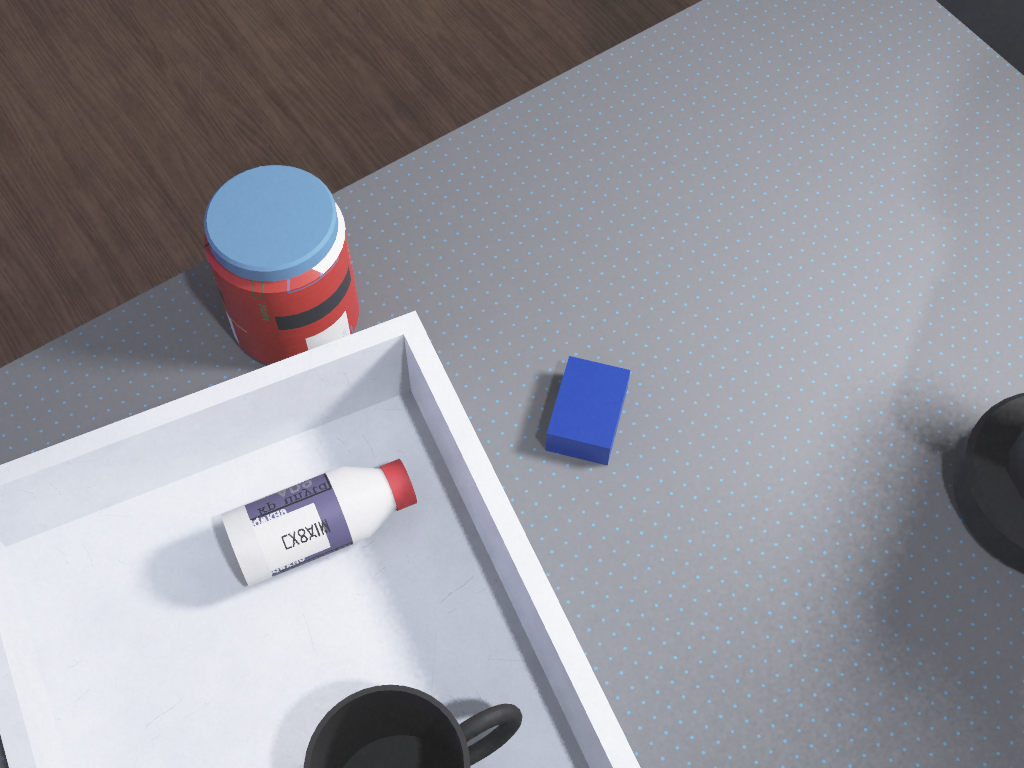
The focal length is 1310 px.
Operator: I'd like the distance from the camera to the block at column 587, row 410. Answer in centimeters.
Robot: I'd say 84.5 cm.
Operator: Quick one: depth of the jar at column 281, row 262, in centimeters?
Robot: Roughly 78.9 cm.
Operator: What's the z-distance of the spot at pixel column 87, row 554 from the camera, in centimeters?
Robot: I'd say 81.7 cm.
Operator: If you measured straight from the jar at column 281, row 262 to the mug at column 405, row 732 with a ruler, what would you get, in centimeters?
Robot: Around 28.7 cm, point to point.
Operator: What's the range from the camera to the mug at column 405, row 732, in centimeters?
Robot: That's 75.3 cm.
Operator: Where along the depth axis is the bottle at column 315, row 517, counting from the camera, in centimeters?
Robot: 78.1 cm.
